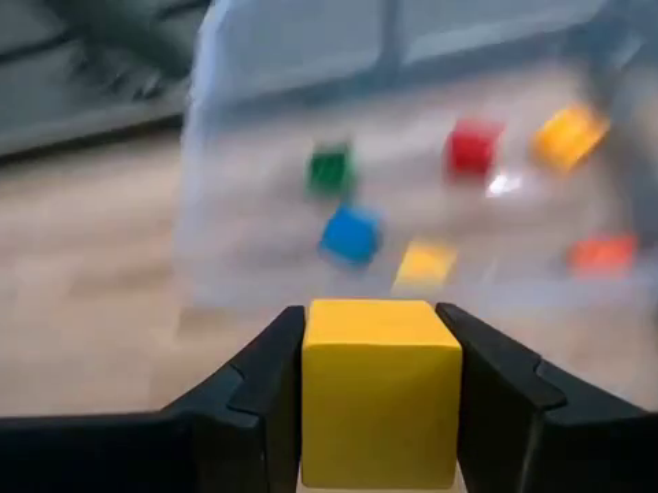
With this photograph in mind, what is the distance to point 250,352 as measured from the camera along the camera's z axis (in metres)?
0.079

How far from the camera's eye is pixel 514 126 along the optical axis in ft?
1.104

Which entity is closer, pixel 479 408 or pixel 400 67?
pixel 479 408

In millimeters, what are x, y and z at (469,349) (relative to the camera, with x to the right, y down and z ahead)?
(26, 19, 81)

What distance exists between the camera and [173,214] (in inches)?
15.65

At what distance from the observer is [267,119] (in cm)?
40.5

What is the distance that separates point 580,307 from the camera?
28.2cm

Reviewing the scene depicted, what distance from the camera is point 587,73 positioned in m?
0.334

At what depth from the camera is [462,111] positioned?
35.3 centimetres

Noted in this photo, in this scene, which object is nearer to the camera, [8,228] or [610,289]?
[610,289]

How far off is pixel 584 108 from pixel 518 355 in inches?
12.41

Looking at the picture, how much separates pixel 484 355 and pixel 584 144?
11.11 inches

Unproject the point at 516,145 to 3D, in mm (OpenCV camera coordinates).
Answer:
(140, -75, 331)

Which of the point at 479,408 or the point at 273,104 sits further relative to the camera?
the point at 273,104

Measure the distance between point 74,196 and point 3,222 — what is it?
0.086 m

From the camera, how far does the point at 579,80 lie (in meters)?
0.334

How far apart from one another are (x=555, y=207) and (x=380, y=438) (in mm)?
274
